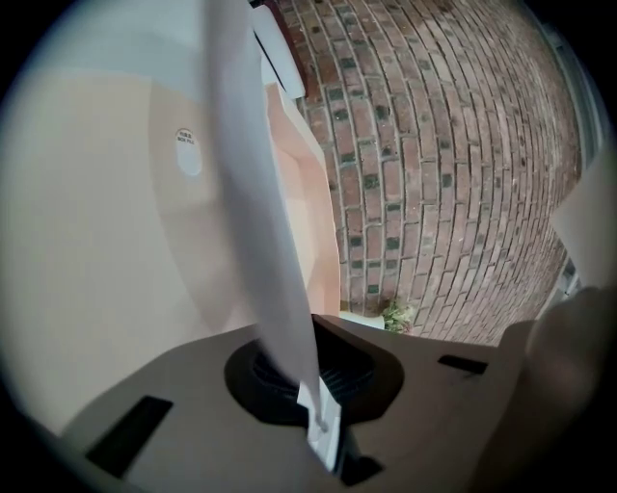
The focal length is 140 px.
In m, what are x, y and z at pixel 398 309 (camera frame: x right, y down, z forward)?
(0.352, 0.251, 0.492)

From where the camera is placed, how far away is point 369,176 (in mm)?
402

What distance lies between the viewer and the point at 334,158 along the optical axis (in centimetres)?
40.3

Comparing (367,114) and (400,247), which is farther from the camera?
(400,247)

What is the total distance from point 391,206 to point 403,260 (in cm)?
20.7

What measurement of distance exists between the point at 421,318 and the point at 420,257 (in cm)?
36.5

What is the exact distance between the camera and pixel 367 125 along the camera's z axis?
0.342 m

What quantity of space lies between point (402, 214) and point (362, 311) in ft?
1.492

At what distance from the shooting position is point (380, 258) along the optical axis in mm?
500

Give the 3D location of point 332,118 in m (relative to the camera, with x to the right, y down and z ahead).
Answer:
(0.071, -0.381, 0.354)

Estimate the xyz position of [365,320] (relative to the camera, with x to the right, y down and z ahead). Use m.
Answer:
(0.229, 0.300, 0.526)

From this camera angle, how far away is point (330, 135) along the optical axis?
37.7 cm

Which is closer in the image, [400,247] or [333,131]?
[333,131]

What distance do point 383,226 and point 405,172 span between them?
7.31 inches

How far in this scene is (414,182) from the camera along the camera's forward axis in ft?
1.232

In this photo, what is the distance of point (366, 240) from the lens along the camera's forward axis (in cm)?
48.4

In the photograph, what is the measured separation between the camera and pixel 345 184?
427 mm

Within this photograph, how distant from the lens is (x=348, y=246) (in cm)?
50.6

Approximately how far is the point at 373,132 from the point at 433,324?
920 millimetres

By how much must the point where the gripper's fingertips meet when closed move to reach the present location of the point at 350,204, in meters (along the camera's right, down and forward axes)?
(0.126, -0.185, 0.339)

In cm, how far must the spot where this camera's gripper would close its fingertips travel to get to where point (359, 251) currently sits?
43.4

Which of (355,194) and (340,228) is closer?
(355,194)

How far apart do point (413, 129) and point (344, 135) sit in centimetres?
21.4
